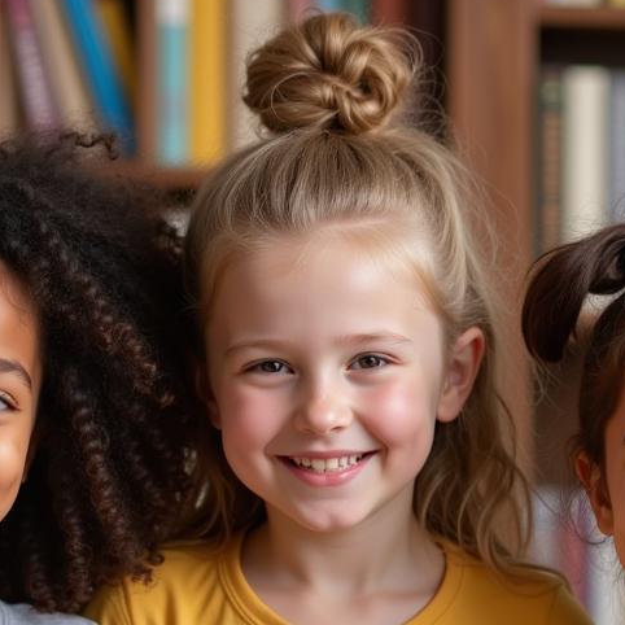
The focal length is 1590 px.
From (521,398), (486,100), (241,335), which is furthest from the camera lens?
(486,100)

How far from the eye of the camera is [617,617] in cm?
236

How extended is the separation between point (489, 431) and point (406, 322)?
0.65ft

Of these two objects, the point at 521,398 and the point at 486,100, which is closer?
the point at 521,398

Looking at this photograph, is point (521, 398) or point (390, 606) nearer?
point (390, 606)

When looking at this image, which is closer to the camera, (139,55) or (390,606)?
(390,606)

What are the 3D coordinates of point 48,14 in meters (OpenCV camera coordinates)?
(-0.40, -0.45, 2.42)

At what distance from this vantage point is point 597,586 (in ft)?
7.69

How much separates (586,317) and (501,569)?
0.23m

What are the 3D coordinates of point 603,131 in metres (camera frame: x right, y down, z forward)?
(0.44, -0.27, 2.40)

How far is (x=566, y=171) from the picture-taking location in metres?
2.39

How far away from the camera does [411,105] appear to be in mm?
1555

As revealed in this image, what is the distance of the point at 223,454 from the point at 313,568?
0.45ft

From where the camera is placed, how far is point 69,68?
95.5 inches

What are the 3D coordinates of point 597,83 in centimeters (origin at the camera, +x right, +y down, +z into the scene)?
(42, -34, 240)

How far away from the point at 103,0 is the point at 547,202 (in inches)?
29.1

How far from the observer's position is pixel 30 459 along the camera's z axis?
4.42ft

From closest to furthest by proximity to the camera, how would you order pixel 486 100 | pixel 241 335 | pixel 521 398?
1. pixel 241 335
2. pixel 521 398
3. pixel 486 100

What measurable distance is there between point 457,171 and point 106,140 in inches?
12.6

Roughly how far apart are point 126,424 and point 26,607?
175 millimetres

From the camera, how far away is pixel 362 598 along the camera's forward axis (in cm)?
133

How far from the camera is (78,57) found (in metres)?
2.43

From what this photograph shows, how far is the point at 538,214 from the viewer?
7.82ft
